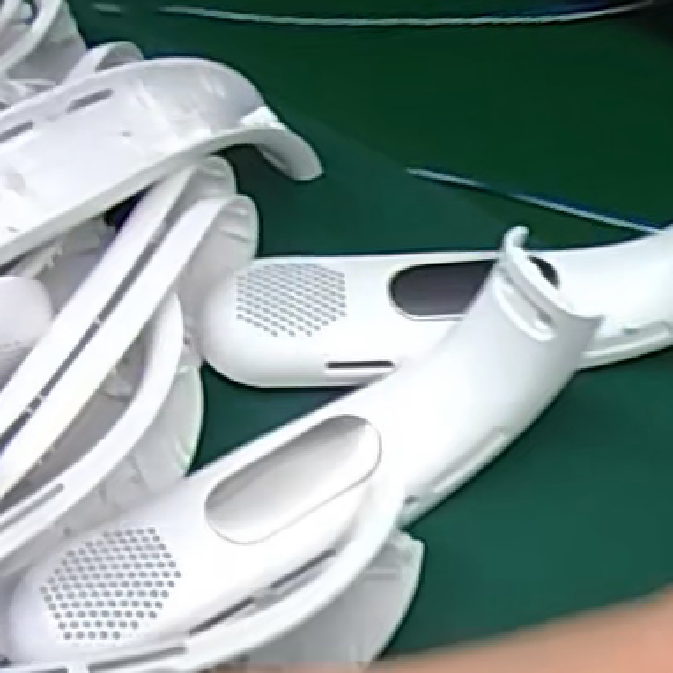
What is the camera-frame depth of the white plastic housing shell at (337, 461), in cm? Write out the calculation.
Opposite edges: (0, 672), (553, 282)
True size across the line of sight: about 20.9 cm
Apparent size = sqrt((553 - 0)^2 + (672 - 282)^2) = 677 px
Focal length: about 1100 px
Depth = focal length * true size / apparent size = 1100 * 20.9 / 677 = 34.0 cm
